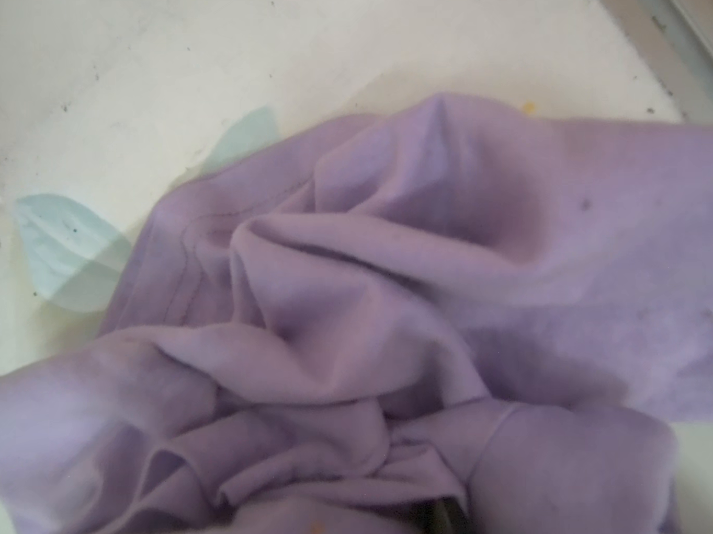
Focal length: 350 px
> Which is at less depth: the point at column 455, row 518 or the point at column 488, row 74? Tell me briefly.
The point at column 455, row 518, I think.
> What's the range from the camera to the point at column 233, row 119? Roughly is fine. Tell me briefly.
Its depth is about 0.13 m.
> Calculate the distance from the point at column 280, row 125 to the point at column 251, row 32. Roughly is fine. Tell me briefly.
Approximately 0.03 m.
